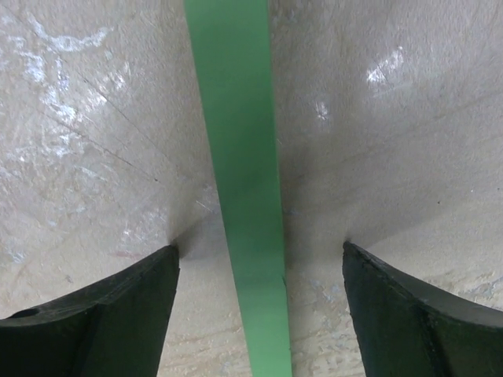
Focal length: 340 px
the green bar left/right from fingers: Left: 0.8cm.
sensor-to-green bar distance: 9.6cm.
